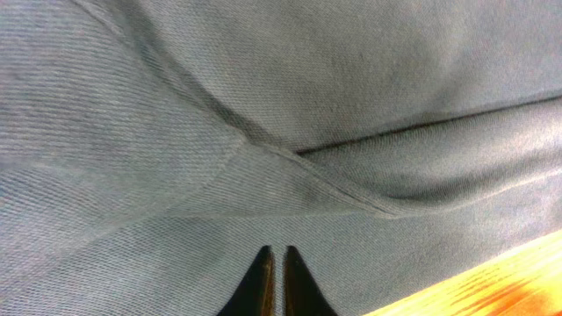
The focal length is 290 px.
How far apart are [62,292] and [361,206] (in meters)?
0.120

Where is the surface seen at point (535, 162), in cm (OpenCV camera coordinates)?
(16.2, 0.2, 18.1)

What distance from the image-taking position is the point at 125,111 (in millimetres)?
81

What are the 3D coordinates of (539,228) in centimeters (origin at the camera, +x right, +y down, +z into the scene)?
(20.2, 5.5, 22.1)

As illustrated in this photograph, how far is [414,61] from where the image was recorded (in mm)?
124

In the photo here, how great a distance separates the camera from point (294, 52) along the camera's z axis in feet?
0.335

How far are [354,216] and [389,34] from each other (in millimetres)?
82

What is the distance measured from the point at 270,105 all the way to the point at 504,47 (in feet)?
0.420

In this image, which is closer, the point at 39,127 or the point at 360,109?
the point at 39,127

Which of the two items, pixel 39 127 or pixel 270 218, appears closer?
pixel 39 127

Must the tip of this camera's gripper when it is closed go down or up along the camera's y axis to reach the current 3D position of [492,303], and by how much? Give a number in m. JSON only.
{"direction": "down", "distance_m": 0.086}

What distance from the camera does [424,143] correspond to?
0.138 metres

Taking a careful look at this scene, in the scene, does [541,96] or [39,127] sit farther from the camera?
[541,96]

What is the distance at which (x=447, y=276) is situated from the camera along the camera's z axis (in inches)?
7.04

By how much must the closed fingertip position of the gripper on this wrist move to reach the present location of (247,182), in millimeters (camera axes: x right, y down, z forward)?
(-11, -25, 8)

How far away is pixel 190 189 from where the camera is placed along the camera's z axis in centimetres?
9.4

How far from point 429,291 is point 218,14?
0.204 m

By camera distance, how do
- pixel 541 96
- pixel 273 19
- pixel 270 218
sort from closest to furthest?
pixel 273 19 < pixel 270 218 < pixel 541 96

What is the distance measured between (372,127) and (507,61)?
8.8cm

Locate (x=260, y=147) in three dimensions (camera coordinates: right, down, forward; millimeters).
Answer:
(-8, -4, 105)

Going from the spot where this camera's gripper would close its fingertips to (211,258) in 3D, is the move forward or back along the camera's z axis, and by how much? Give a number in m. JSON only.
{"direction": "forward", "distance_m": 0.019}

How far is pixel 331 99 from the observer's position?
0.114 m

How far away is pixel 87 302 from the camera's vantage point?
0.099 metres

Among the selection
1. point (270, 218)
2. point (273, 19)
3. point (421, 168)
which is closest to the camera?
point (273, 19)

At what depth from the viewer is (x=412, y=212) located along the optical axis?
14.9cm

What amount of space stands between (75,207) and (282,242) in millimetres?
78

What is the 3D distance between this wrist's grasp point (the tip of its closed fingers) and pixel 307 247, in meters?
0.039
